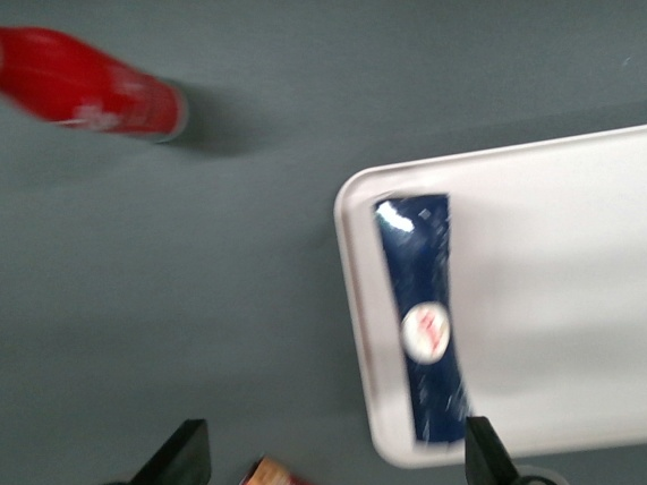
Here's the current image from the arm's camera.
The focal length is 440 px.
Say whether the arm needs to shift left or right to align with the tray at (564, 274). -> right
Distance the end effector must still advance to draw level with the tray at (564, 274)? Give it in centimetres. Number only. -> 19.6
